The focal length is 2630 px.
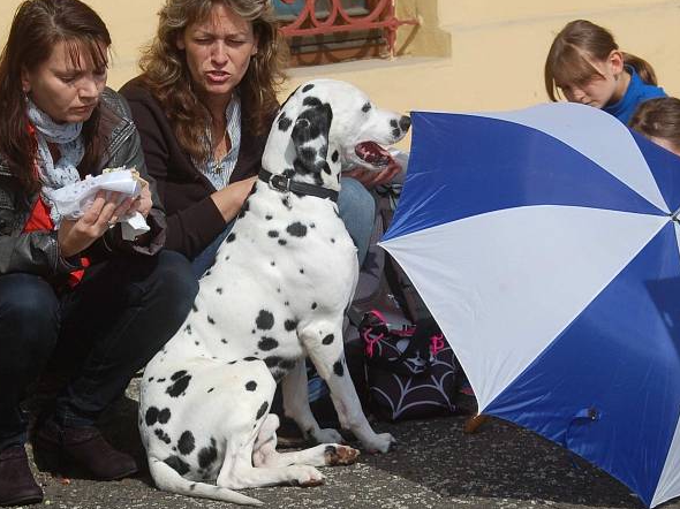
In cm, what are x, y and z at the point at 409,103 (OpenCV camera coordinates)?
(37, -79, 1376)

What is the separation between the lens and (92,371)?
8310 mm

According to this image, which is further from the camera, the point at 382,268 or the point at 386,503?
the point at 382,268

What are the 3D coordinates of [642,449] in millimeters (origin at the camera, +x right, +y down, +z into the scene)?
(859, 555, 7458)

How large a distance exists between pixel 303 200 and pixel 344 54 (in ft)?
18.9

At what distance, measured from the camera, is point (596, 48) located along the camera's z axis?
10.2 m

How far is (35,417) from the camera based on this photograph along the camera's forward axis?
875cm

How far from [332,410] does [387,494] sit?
130 centimetres

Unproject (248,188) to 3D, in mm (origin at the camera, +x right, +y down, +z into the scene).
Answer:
(-310, -224, 8875)

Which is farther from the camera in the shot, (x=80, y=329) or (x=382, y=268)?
(x=382, y=268)

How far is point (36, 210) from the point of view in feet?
26.6

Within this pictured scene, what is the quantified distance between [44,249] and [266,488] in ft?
3.59

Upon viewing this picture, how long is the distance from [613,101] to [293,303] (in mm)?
2524

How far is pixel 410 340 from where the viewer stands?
9.42 metres

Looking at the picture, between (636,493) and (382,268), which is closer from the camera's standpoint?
(636,493)

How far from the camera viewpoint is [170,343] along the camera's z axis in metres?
8.41

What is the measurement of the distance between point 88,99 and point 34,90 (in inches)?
7.0

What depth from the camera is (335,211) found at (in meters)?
8.63

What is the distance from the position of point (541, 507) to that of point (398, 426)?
1.42 metres

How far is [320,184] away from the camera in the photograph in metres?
8.52

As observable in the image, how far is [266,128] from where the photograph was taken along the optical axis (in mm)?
9407
